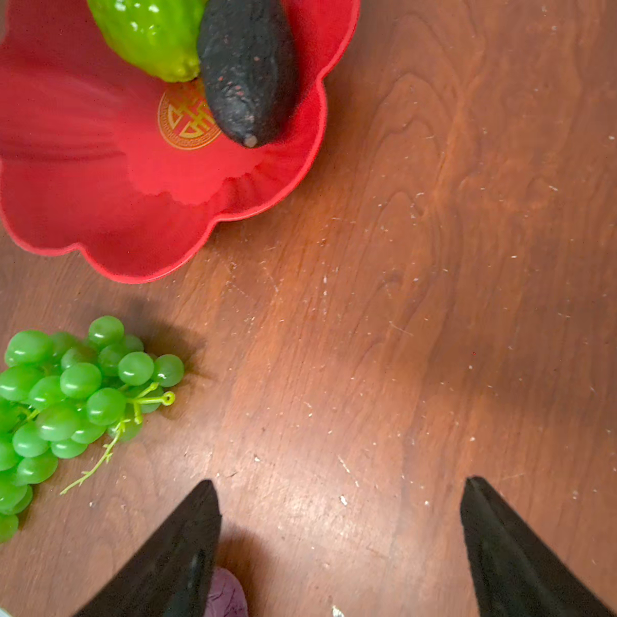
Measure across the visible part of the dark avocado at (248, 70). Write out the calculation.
True size ≈ 5.4 cm
Endpoints: (203, 78), (296, 62)
Size in pixels = sqrt((296 - 203)^2 + (78 - 62)^2) = 94 px
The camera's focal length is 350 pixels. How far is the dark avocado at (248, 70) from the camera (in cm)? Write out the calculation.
Depth = focal length * true size / size in pixels = 350 * 5.4 / 94 = 20.1 cm
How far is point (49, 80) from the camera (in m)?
0.249
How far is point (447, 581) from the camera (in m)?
0.186
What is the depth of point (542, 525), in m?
0.180
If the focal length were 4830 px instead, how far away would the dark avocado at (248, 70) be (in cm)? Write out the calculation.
Depth = focal length * true size / size in pixels = 4830 * 5.4 / 94 = 277.5 cm
